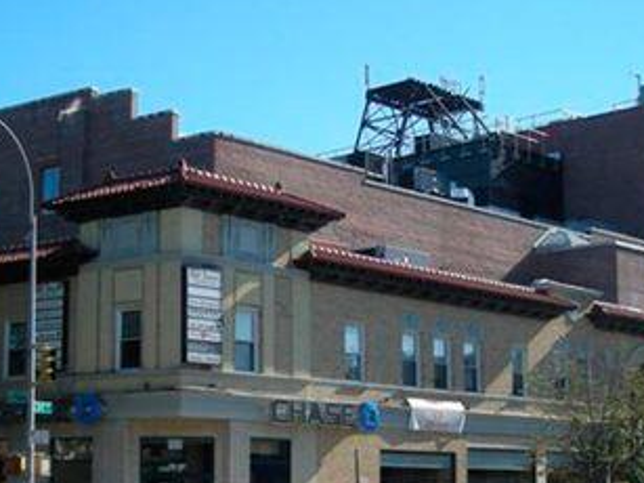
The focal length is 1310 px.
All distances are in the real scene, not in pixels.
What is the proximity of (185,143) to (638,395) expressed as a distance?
1590 centimetres

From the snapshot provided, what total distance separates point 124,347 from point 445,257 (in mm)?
17382

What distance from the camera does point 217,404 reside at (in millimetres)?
33123

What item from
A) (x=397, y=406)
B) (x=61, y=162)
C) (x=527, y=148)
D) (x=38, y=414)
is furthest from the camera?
(x=527, y=148)

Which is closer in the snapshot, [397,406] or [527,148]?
[397,406]

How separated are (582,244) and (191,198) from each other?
23.7 metres

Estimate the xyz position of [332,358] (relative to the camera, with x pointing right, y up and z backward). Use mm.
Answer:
(295, -3292, -37168)

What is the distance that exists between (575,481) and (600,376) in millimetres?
4919

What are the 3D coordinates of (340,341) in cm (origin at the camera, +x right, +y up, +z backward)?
(54, -284, -3749)

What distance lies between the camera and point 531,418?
44095mm

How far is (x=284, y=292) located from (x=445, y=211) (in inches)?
576

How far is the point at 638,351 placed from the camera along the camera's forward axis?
166 ft

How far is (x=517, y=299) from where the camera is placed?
43.9 metres

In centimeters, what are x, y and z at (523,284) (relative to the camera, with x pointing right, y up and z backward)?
(777, -168, -5155)

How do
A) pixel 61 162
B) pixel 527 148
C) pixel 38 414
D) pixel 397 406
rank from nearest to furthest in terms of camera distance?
pixel 38 414, pixel 397 406, pixel 61 162, pixel 527 148

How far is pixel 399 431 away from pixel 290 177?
886 cm

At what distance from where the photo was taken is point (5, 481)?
119 feet

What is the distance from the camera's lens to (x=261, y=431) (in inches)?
1362

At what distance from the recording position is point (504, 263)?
51374mm

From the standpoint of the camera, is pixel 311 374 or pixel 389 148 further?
pixel 389 148

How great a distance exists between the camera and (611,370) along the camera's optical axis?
42.7 m

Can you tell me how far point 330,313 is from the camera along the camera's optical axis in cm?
3728

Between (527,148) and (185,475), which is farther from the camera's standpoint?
(527,148)
